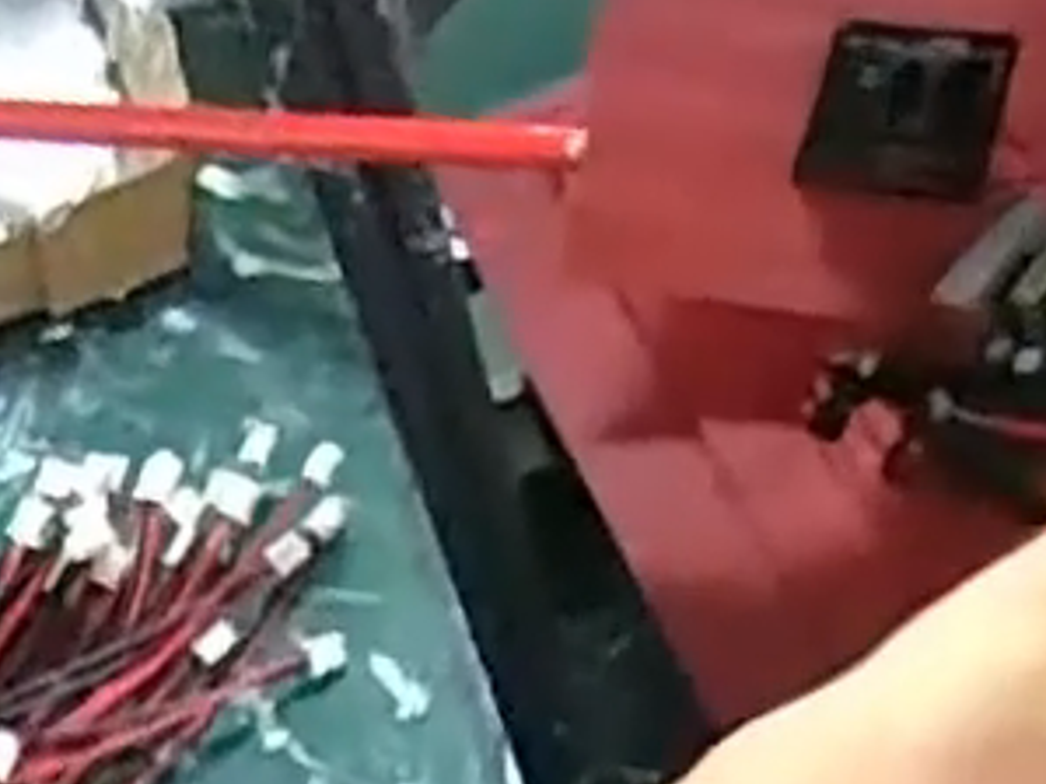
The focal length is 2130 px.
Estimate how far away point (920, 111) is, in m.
1.046
